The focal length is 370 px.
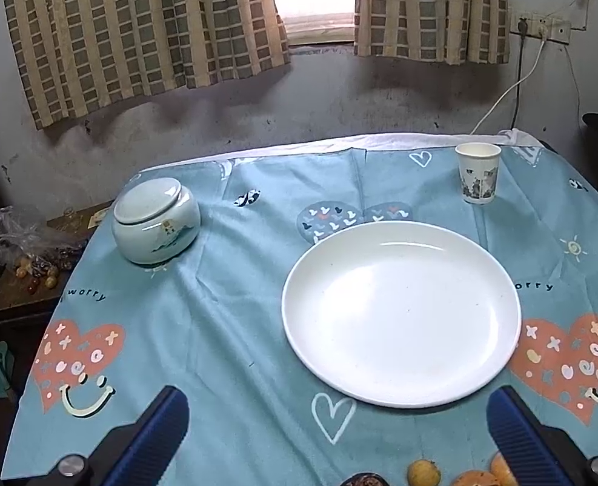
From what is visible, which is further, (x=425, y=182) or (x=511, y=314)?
(x=425, y=182)

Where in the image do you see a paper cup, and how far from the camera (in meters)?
(477, 173), 0.501 meters

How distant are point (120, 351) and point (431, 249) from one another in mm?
400

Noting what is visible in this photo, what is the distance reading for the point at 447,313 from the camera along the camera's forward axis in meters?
0.378

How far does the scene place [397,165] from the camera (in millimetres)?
630

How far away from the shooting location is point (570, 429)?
25.0 cm

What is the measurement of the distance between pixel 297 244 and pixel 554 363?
0.352 m

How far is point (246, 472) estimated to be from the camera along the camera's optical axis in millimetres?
279

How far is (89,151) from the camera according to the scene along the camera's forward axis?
1.173 metres

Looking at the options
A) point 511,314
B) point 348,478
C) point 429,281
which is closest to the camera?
point 348,478

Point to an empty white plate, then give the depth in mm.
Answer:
(400,313), 388 mm

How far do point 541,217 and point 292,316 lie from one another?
16.04 inches

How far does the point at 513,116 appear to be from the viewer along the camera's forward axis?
3.585 feet

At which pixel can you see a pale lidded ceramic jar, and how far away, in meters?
[156, 221], 0.480 meters

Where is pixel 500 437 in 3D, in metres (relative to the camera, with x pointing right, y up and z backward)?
(0.059, -0.057, -0.088)

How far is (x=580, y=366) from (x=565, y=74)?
1.184 meters

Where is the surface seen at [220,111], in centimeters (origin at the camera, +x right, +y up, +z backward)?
(-25.8, 42.7, -113.5)

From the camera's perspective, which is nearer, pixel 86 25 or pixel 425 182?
pixel 425 182

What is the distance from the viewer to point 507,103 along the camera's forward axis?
107.3 cm

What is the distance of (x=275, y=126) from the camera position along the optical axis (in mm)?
1175
